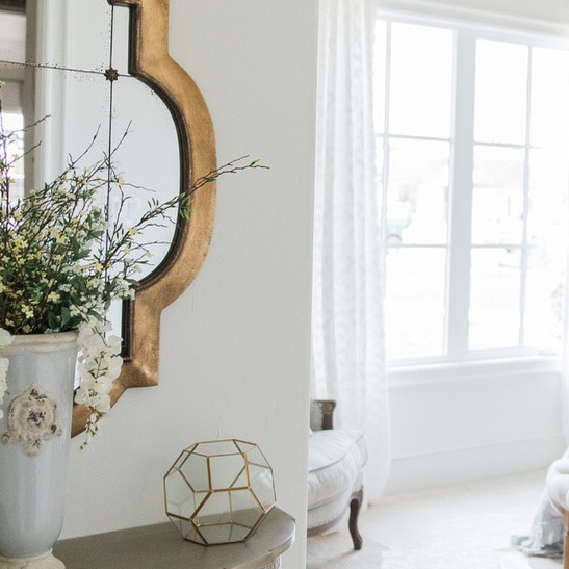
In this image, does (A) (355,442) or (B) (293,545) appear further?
(A) (355,442)

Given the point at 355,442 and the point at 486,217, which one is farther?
the point at 486,217

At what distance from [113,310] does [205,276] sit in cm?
21

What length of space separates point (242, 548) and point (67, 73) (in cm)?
95

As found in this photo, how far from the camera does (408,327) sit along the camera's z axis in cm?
454

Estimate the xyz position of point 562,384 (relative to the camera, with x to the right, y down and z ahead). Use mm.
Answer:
(1593, 573, 4861)

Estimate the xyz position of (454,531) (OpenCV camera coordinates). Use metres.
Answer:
(0.76, 1.11, 3.81)

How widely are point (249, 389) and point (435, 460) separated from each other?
2871 mm

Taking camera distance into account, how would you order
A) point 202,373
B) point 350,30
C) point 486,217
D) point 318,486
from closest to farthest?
1. point 202,373
2. point 318,486
3. point 350,30
4. point 486,217

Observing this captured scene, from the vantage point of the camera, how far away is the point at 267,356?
6.18 feet

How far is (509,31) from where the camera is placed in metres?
4.59

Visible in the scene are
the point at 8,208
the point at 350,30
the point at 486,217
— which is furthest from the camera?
the point at 486,217

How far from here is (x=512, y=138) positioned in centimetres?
476

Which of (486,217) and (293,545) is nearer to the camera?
(293,545)

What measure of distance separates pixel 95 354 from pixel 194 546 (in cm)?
45

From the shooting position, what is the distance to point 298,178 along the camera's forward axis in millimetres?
1896

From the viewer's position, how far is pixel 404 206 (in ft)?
14.8

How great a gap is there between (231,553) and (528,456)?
3.59m

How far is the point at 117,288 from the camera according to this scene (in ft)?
4.81

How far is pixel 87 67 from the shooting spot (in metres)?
1.64

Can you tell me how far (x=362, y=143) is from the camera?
13.2 feet

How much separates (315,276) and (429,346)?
0.98 metres

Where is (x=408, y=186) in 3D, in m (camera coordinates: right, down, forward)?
(0.65, -0.52, 4.50)
